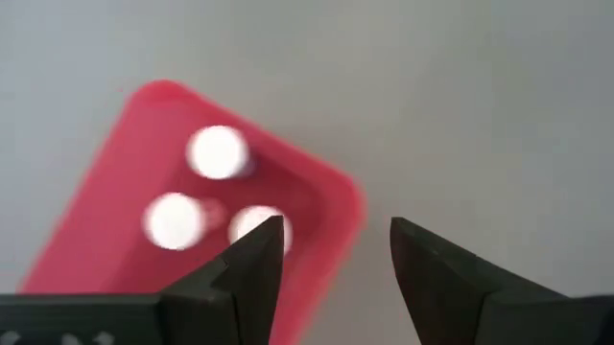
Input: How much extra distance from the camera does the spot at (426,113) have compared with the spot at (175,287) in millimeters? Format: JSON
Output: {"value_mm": 153}
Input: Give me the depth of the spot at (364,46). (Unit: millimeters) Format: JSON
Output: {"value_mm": 215}
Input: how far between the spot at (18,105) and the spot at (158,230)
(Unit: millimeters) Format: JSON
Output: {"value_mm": 159}
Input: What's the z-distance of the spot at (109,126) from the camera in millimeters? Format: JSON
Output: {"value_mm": 208}
